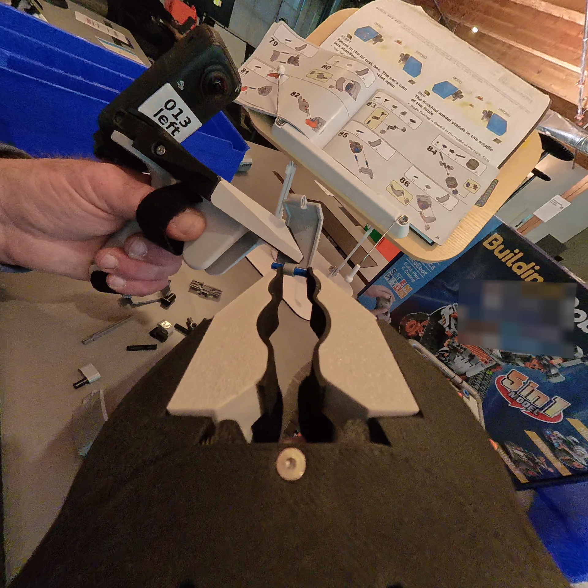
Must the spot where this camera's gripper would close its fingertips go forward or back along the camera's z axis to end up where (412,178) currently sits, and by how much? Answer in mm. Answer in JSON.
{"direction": "forward", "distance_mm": 143}

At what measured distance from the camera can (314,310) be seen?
0.348ft

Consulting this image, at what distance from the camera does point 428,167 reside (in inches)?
11.77

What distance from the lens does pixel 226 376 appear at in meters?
0.071

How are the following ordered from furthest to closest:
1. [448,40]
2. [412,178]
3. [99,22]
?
[99,22] → [448,40] → [412,178]

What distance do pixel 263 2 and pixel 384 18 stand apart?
6914 mm

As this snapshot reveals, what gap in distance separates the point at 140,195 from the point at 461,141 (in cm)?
36.5

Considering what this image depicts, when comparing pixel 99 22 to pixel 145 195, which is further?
pixel 99 22

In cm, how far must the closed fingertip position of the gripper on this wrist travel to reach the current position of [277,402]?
16.6

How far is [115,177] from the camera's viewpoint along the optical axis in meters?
0.145

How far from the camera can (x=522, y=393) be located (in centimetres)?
28.6

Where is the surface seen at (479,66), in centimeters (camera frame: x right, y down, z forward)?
(25.0, -30.6, 33.2)

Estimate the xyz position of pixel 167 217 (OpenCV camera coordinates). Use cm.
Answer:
(-7.4, -4.5, 14.5)

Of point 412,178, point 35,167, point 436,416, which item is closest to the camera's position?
point 436,416

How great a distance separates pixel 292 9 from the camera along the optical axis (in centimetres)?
499.7

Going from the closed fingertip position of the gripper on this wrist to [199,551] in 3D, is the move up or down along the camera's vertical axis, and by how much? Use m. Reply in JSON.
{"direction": "down", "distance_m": 0.056}

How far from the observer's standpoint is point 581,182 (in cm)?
407.6

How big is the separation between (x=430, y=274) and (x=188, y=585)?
1.295 ft

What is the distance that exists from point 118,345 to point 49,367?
0.046m

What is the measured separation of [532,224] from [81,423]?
6.137 metres

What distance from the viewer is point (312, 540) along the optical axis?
0.040m

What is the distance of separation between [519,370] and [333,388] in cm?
33.9

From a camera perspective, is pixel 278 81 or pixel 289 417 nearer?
pixel 289 417

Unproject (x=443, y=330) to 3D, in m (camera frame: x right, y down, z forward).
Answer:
(0.211, 0.052, 0.348)

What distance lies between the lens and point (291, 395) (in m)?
0.272

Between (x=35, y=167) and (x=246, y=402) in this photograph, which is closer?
(x=246, y=402)

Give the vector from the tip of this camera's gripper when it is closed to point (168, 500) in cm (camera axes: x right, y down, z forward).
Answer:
(-2.3, 5.2, -10.8)
